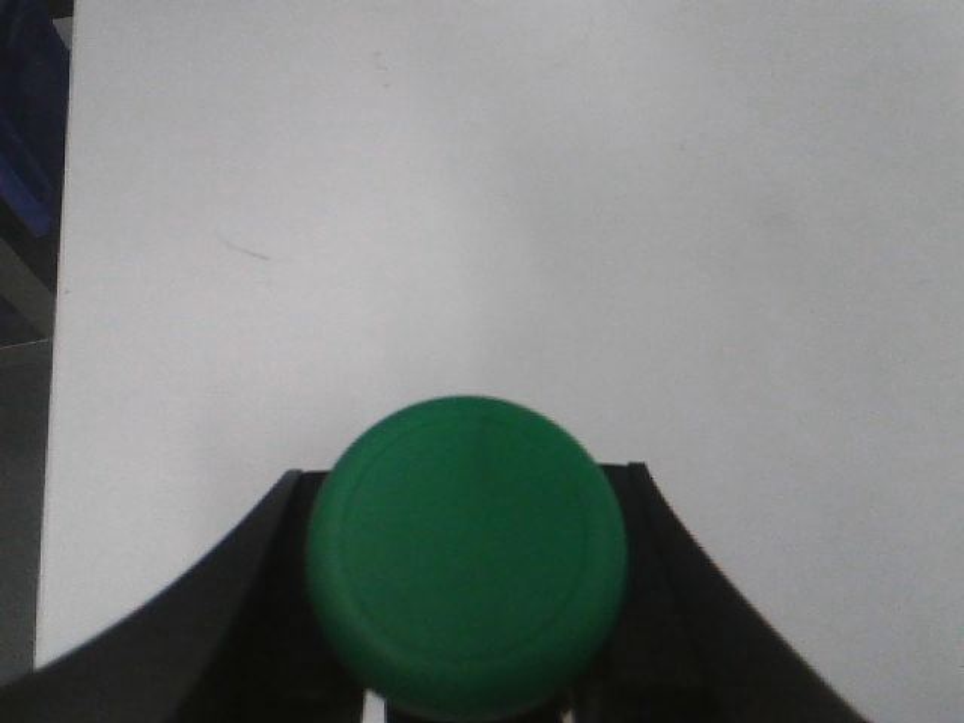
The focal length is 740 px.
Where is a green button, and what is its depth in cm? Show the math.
Location: (467, 538)
Edge pixels: (308, 558), (625, 558)
Size in pixels = 625 - 308 = 317 px
Physical size ≈ 3.5 cm
Distance = focal length × physical size / size in pixels = 740 × 3.5 / 317 = 8.2 cm
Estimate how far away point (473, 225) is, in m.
0.20
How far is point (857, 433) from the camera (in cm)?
17.8
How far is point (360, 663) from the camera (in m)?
0.08
